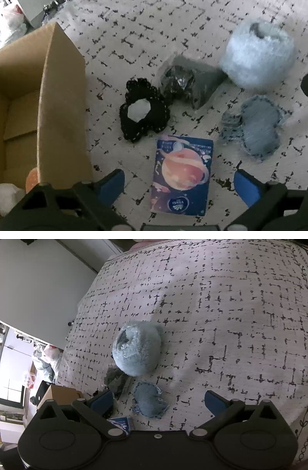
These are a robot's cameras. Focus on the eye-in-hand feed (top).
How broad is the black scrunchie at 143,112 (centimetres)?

5.4 centimetres

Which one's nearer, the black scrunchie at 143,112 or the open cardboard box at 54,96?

the open cardboard box

